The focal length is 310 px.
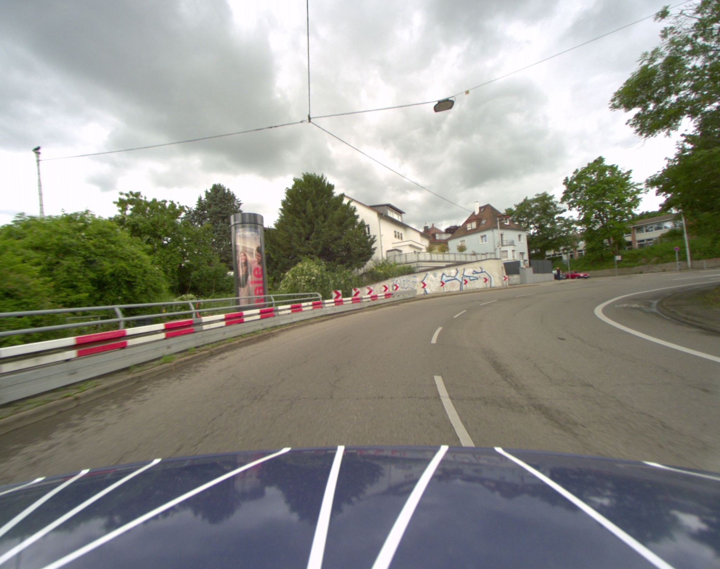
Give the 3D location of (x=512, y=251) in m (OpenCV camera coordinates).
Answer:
(21.99, -4.76, 46.22)

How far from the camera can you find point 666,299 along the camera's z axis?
17170mm

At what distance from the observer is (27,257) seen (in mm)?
9679

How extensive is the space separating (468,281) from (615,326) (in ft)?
60.9

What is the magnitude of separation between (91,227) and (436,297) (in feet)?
75.3

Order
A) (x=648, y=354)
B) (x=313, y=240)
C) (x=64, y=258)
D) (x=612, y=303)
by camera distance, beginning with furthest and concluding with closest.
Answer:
(x=313, y=240) → (x=612, y=303) → (x=64, y=258) → (x=648, y=354)

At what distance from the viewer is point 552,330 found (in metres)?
10.9

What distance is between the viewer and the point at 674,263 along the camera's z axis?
43.9 metres

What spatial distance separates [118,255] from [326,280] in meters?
13.9

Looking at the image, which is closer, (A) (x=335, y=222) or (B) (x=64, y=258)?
(B) (x=64, y=258)

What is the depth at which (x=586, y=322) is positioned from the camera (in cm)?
1256

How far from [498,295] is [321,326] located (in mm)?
19534

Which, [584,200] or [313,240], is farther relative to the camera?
[584,200]

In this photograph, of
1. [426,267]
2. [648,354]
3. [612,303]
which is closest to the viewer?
[648,354]

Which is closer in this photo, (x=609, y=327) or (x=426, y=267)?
(x=609, y=327)

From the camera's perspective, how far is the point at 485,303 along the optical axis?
21.4 meters

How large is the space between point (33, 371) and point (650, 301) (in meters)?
24.8

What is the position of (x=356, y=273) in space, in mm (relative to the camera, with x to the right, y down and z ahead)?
(-448, -910, 26727)

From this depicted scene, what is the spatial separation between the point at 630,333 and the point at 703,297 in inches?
422

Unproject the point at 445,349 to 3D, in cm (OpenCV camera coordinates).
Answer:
(226, 175, 829)

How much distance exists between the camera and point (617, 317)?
13.6 m

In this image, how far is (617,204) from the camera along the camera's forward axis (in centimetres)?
5216

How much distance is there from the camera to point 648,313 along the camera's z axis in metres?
14.2
